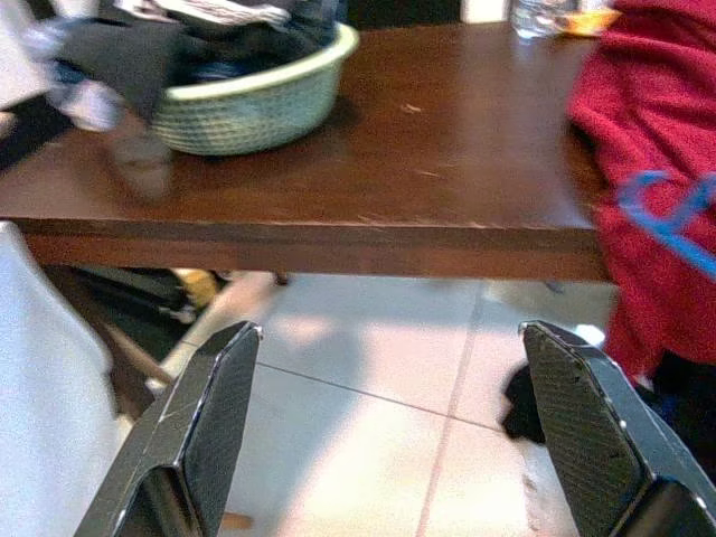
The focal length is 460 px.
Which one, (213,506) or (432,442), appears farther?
(432,442)

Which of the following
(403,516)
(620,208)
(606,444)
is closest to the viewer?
(606,444)

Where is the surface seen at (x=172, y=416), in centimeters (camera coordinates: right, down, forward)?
(-3.1, 2.4, 7.4)

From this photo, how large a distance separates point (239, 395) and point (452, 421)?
964 millimetres

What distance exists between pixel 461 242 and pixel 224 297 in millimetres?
1000

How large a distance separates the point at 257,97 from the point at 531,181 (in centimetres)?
27.2

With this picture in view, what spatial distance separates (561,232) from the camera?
0.36 metres

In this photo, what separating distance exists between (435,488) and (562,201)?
69.7 centimetres

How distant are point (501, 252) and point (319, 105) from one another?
0.851 feet

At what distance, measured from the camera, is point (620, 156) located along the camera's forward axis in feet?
1.25

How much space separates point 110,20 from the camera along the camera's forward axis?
439 millimetres

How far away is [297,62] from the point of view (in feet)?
1.49

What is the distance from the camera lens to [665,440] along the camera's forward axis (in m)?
0.07

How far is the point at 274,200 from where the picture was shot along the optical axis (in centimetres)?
44.6

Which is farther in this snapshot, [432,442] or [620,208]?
[432,442]

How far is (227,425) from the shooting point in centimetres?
8.5

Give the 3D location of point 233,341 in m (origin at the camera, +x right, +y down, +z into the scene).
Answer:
(-0.026, 0.015, 0.094)

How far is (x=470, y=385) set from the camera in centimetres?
104.1

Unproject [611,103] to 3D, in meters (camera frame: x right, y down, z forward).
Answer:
(0.234, -0.154, 0.424)

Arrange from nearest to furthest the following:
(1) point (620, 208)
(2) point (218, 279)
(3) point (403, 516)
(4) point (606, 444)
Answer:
1. (4) point (606, 444)
2. (1) point (620, 208)
3. (3) point (403, 516)
4. (2) point (218, 279)

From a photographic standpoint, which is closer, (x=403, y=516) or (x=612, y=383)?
(x=612, y=383)

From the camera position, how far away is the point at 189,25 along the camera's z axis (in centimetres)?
43.7
